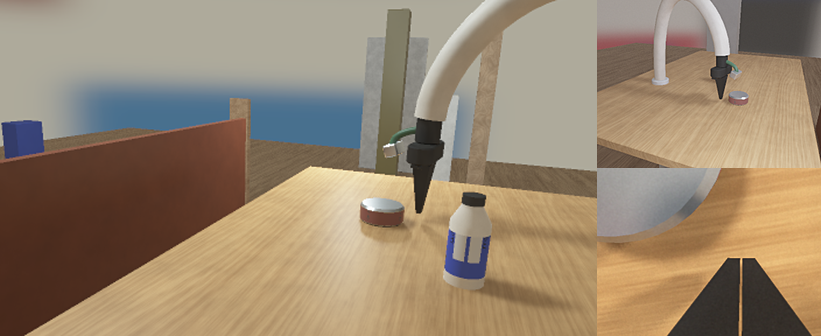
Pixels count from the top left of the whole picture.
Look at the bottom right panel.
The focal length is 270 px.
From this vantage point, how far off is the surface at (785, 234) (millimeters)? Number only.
128
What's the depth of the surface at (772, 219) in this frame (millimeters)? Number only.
125
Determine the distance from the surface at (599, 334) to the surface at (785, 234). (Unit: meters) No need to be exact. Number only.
0.12
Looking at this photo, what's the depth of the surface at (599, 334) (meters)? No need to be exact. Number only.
0.16
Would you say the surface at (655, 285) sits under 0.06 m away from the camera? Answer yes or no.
no
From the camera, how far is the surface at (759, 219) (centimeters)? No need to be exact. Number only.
13
